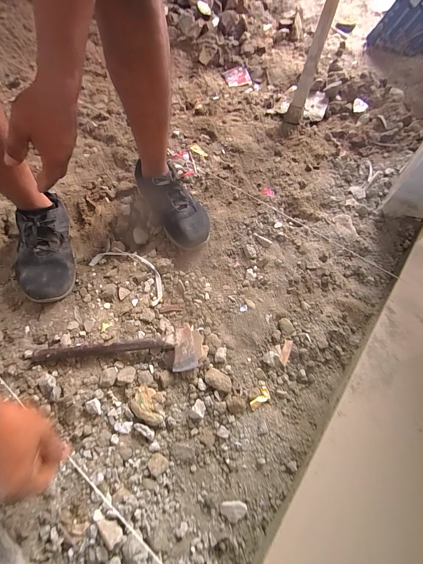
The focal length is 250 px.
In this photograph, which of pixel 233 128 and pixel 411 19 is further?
pixel 411 19

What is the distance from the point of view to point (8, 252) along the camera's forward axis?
573mm

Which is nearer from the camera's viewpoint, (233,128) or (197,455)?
(197,455)

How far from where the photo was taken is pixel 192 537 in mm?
356

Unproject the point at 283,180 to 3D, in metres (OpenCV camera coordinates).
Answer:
(0.204, -0.286, 0.717)

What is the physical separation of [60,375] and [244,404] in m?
0.325

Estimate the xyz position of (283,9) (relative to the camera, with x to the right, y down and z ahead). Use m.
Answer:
(0.330, -1.243, 1.164)

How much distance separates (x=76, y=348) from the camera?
45.0cm

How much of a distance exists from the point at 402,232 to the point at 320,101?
596 mm

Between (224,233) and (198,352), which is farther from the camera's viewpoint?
(224,233)

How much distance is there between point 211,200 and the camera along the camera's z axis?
2.235ft

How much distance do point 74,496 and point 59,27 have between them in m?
0.594

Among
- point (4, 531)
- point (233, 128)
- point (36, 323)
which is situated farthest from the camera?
point (233, 128)

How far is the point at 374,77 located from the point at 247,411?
1121mm

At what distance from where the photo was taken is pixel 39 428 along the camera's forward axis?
0.302 meters

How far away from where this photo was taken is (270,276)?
1.857ft

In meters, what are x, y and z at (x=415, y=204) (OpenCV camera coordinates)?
(0.465, -0.177, 0.580)

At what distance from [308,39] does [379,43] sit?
0.906 feet

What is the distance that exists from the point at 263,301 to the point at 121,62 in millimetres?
479

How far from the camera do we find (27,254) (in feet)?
1.675

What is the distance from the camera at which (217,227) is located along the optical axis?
0.623 m

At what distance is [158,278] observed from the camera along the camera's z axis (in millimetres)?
555

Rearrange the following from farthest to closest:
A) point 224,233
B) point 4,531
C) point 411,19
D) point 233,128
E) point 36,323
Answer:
point 411,19, point 233,128, point 224,233, point 36,323, point 4,531
